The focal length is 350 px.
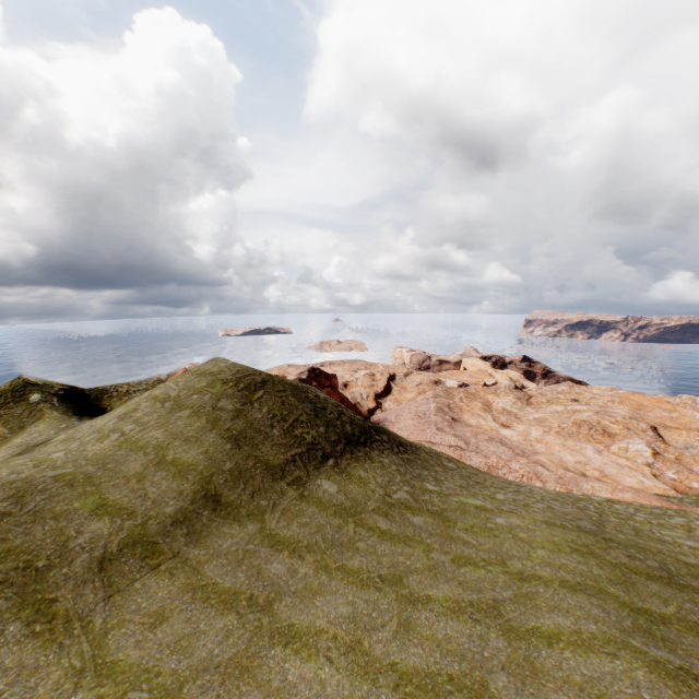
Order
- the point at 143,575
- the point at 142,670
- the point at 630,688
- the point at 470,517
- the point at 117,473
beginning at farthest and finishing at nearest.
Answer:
1. the point at 470,517
2. the point at 117,473
3. the point at 143,575
4. the point at 142,670
5. the point at 630,688

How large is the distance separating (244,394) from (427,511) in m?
12.3

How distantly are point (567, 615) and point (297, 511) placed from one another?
32.9 ft

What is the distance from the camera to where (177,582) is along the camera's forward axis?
1110 cm

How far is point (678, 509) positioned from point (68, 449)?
122 feet

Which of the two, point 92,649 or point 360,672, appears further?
point 92,649

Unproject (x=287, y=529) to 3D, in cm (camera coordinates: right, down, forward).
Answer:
(-250, 729, 1417)

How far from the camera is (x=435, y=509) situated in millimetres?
17531

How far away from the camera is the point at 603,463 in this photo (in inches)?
1259

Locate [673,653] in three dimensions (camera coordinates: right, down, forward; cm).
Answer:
(803, 754, 866)

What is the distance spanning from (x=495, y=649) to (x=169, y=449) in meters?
14.9

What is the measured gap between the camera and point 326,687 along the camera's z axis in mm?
7797

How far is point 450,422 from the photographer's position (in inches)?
1679

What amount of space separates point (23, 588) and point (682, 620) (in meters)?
19.3

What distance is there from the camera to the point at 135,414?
19984mm

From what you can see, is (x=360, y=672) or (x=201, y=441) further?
(x=201, y=441)

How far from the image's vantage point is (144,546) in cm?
1220

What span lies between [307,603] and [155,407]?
1468 centimetres

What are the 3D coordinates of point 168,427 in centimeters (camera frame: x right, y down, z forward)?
(-950, 410, 1836)

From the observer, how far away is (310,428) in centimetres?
2119

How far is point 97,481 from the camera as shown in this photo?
14578mm

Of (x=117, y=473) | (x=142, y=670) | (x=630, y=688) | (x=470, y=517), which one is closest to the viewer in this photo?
(x=630, y=688)

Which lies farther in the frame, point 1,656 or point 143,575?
point 143,575
